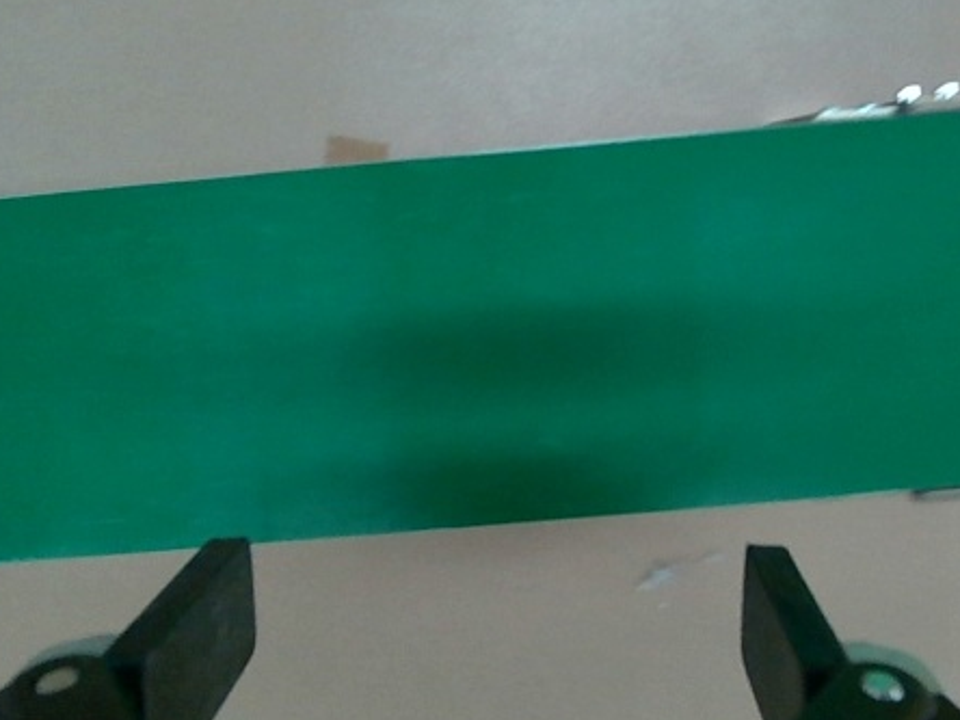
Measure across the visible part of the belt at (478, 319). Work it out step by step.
Actual size ≈ 14.4 cm
Opposite edges: (463, 158), (499, 522)
Size in the image = sqrt((499 - 463)^2 + (522 - 158)^2) = 366 px
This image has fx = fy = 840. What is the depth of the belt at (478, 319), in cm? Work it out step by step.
Depth = focal length * actual size / size in the image = 840 * 14.4 / 366 = 33.0 cm
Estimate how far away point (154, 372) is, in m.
0.330
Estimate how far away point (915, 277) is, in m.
0.323
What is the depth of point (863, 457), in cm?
33.0
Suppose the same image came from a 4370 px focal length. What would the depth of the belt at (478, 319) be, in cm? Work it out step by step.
Depth = focal length * actual size / size in the image = 4370 * 14.4 / 366 = 171.9 cm
